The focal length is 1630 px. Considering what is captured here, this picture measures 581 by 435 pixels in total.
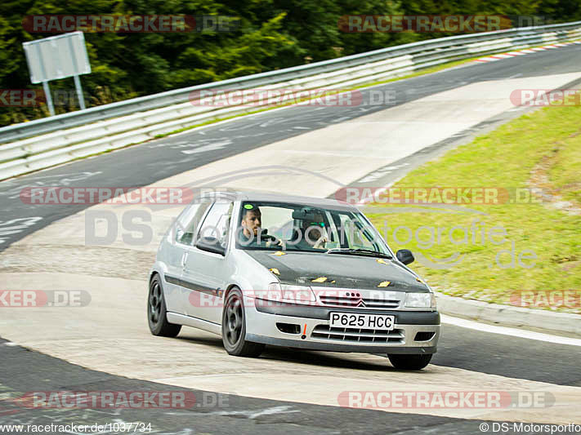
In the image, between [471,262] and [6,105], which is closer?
[471,262]

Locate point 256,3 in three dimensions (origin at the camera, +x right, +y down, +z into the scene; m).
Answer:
(-1.45, -9.27, 70.75)

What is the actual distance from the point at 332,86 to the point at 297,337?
43105 millimetres

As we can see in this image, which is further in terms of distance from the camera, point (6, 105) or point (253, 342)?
point (6, 105)

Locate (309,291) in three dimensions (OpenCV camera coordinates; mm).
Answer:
(154, 610, 13398)

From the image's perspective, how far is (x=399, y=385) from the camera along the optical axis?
39.4 ft

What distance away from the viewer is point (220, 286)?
14822mm

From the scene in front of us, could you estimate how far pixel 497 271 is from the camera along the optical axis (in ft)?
71.6

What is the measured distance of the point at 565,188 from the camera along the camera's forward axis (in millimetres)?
27568

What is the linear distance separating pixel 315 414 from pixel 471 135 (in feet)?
98.3

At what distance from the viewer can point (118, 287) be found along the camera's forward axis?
22521mm

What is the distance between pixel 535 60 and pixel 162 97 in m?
22.2

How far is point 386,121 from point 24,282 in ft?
82.2

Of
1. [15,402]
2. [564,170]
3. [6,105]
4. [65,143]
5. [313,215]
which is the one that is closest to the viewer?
[15,402]

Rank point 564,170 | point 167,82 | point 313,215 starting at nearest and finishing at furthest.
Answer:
point 313,215 → point 564,170 → point 167,82

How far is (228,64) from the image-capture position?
64.4 metres

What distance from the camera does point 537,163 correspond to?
3147 cm

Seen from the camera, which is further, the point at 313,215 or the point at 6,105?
the point at 6,105

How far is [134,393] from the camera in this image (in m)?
10.5

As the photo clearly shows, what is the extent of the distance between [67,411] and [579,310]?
9917 mm

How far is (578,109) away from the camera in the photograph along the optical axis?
38.9m

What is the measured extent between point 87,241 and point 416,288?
14262 mm

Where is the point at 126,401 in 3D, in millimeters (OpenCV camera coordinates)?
(-1007, 1133, 10026)
